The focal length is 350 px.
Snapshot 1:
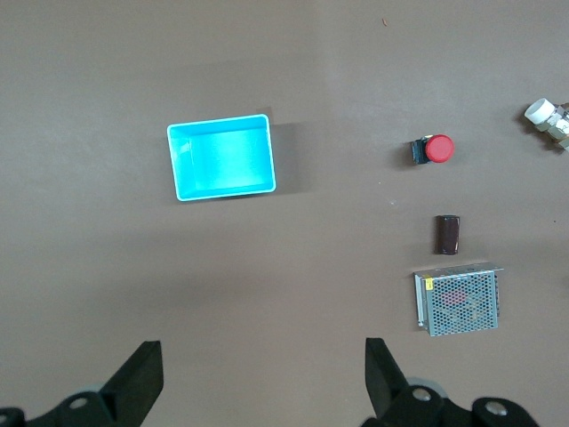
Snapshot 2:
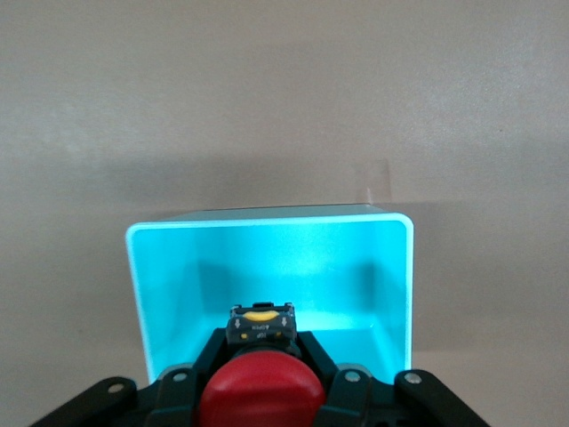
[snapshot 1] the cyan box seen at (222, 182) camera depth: 56.1 cm
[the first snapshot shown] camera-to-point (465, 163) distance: 55.0 cm
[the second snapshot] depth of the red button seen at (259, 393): 10.1 cm
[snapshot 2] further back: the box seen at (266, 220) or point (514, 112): Point (514, 112)
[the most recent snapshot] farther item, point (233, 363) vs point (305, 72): Point (305, 72)
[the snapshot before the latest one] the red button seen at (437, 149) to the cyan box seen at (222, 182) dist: 32.7 cm
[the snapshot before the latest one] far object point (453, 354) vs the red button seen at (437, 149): Point (453, 354)
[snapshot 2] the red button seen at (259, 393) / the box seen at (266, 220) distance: 8.6 cm
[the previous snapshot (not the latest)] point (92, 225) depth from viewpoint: 57.6 cm
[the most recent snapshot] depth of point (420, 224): 23.3 cm
